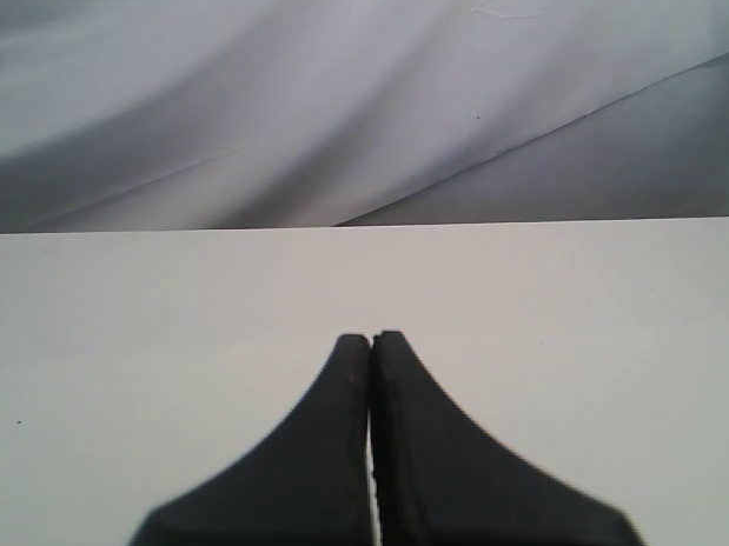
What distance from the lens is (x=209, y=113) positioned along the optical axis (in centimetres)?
90.8

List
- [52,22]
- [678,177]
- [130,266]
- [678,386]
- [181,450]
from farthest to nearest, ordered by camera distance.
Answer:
[678,177] > [52,22] > [130,266] > [678,386] > [181,450]

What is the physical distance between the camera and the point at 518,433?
0.40 meters

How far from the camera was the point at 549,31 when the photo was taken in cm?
86.6

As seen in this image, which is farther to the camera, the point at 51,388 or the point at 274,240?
the point at 274,240

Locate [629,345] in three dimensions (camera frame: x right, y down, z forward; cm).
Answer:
(21.5, 5.8, 47.8)

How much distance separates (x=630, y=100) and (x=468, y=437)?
975 millimetres

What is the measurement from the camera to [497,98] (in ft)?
2.96

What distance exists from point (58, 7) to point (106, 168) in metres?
0.25

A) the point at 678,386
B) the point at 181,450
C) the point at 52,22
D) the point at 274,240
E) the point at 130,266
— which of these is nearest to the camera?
the point at 181,450

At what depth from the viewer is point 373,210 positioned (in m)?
0.99

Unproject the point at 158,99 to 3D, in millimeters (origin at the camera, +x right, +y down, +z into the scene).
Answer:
(-321, -271, 896)

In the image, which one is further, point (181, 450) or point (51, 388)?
point (51, 388)

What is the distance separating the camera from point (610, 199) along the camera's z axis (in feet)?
3.26

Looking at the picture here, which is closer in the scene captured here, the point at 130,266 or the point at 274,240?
the point at 130,266

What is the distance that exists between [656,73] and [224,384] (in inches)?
32.13

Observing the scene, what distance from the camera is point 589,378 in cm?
44.4

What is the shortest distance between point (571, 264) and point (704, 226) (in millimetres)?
195

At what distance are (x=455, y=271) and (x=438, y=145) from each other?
394 millimetres

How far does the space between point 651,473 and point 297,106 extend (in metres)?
0.72

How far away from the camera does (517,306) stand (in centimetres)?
53.4

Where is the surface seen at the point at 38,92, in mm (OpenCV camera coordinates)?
(-506, -281, 897)

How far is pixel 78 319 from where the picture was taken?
1.788ft
